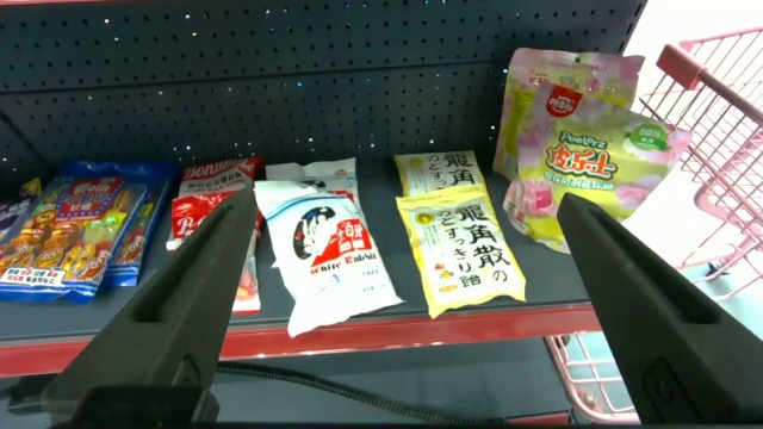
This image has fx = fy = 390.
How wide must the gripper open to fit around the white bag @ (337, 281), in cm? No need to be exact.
about 11 cm
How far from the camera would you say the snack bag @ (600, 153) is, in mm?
about 423 mm
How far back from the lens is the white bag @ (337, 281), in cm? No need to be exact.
about 44 cm
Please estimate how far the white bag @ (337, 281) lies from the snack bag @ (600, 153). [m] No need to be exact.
about 0.32 m
